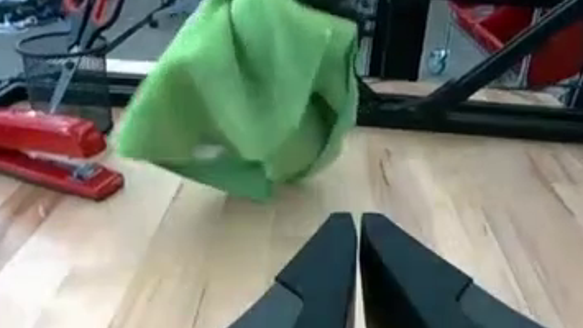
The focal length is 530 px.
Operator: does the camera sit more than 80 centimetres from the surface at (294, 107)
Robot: No
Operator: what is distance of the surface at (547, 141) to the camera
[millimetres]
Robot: About 648 millimetres from the camera.
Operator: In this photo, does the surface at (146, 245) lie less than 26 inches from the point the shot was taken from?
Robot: Yes
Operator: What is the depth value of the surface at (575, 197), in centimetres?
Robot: It's 53.0 centimetres away.
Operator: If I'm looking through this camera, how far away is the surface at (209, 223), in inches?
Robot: Roughly 17.8 inches.
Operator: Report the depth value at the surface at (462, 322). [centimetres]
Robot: The camera is 6.3 centimetres from the surface at (462, 322).
